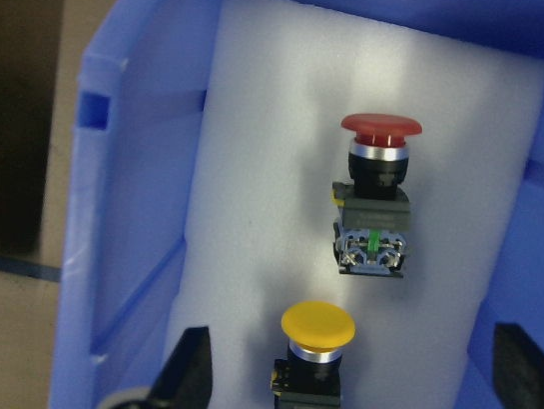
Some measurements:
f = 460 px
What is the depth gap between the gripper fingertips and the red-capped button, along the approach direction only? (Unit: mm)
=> 56mm
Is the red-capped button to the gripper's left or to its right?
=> right
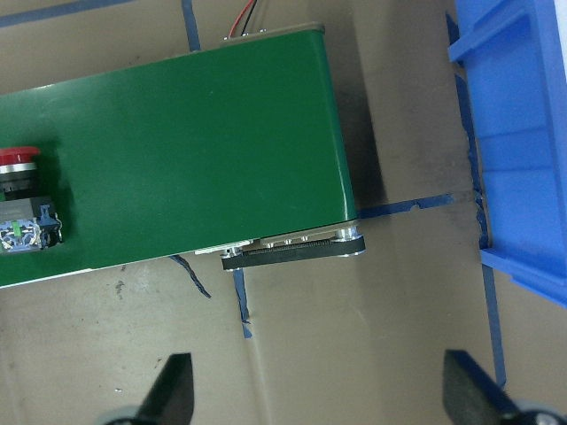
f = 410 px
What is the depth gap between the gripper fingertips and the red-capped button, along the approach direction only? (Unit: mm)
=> 156mm
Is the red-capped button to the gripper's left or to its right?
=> left
